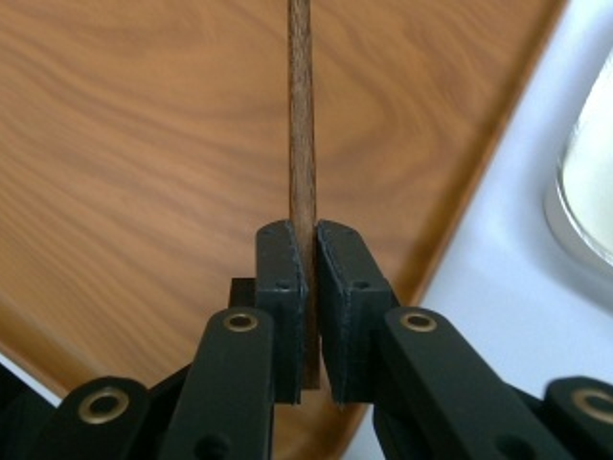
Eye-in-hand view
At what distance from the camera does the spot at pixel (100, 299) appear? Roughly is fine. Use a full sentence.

Measured from the camera, the spot at pixel (100, 299) is 13 centimeters away.

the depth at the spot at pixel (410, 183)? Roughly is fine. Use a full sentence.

The distance from the camera to the spot at pixel (410, 183) is 16 centimeters.

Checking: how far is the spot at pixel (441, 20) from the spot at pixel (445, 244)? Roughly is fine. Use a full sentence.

The straight-line distance between the spot at pixel (441, 20) and the spot at pixel (445, 244) is 11 centimeters.

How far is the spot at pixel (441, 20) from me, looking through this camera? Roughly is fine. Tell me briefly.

The spot at pixel (441, 20) sits 19 centimeters from the camera.

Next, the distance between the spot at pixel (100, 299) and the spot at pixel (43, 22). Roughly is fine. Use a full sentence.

The vector from the spot at pixel (100, 299) to the spot at pixel (43, 22) has a length of 13 centimeters.

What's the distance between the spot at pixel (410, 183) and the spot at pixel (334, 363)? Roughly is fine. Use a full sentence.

Going straight from the spot at pixel (410, 183) to the spot at pixel (334, 363) covers 9 centimeters.

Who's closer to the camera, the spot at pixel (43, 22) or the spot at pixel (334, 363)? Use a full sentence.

Looking at the spot at pixel (43, 22) and the spot at pixel (334, 363), what sits nearer the lens is the spot at pixel (334, 363).

